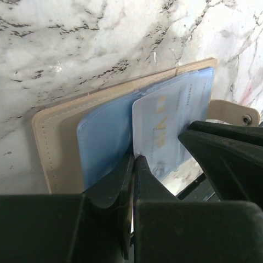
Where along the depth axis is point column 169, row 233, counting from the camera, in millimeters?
30 mm.
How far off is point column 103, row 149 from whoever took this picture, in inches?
It's 5 in away.
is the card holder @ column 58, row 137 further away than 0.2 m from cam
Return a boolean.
false
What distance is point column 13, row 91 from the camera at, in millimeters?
It's 86 mm away.
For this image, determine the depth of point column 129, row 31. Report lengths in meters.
Point column 129, row 31 sits about 0.11 m away.
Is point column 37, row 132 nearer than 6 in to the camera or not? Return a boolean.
true
